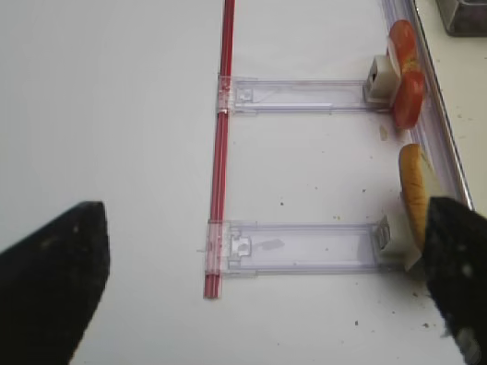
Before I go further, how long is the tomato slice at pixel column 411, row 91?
1.8 inches
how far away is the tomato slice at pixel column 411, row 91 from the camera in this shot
13.5 inches
